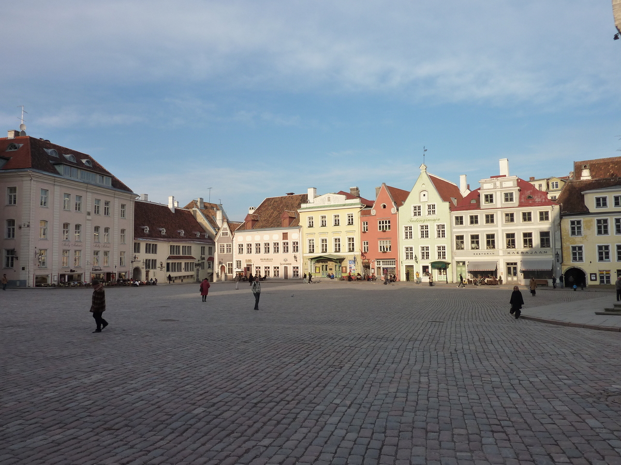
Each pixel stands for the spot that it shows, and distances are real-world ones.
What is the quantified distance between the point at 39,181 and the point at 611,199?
56833 millimetres

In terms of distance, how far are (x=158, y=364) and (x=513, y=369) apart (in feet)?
24.5

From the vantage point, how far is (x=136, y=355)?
35.9 feet

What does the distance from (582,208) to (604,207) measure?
1.86 meters

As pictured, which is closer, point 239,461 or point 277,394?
point 239,461

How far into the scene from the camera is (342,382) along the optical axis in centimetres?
843

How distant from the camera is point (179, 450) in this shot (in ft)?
17.8

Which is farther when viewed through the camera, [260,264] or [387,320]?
[260,264]

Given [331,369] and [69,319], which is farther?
[69,319]

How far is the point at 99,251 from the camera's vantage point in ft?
177

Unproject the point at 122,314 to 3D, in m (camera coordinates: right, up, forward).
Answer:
(-8.34, -3.67, 20.39)

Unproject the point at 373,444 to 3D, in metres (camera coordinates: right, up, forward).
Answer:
(0.76, -2.56, 5.54)

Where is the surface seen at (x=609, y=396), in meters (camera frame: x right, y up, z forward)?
(4.82, -2.64, 7.38)

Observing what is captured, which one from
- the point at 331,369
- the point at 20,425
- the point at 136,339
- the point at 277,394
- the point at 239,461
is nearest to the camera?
the point at 239,461

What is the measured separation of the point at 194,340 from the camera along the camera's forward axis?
43.4ft

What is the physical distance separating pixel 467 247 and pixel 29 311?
44.4 metres

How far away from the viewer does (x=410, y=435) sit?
579cm

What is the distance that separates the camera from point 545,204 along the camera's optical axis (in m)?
48.3

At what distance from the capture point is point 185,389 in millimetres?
7992

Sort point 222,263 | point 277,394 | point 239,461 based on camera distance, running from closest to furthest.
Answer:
point 239,461 → point 277,394 → point 222,263

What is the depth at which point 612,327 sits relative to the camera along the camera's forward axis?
1504 centimetres

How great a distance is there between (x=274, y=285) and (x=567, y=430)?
45426mm

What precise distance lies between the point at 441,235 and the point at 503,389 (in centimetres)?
4875
